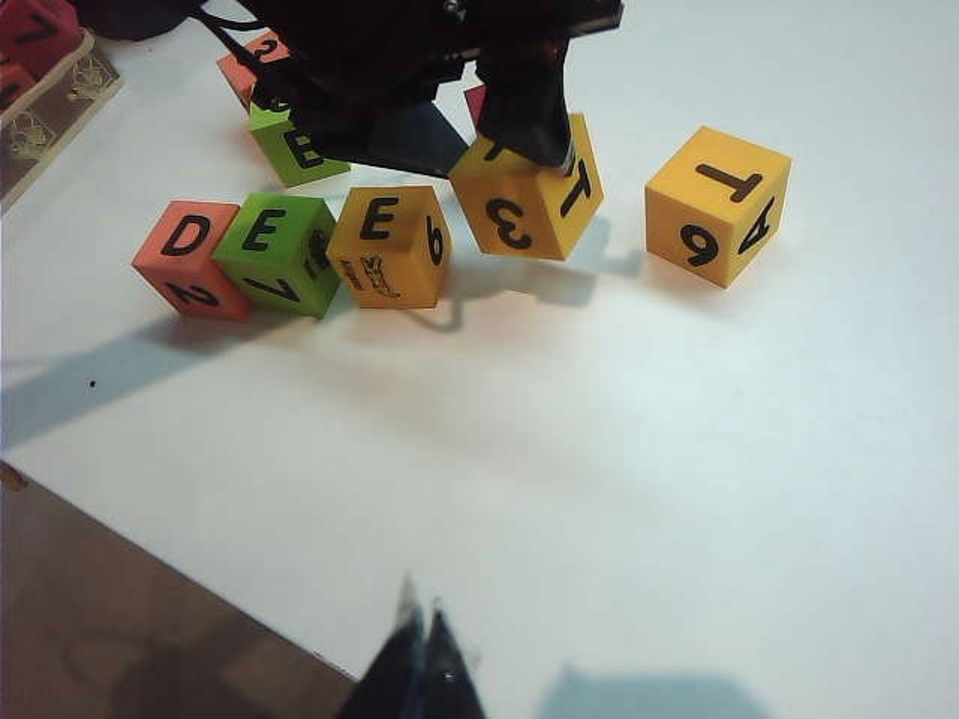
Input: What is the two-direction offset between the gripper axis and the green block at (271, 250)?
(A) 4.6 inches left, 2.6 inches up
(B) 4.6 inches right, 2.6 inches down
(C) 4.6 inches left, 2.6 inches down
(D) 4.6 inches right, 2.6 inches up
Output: (C)
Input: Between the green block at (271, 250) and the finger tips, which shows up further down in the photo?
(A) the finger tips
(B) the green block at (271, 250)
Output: (A)
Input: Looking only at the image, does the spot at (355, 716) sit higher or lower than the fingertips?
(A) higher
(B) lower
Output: (B)
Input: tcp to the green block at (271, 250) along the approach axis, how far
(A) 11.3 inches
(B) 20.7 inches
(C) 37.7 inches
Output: (A)
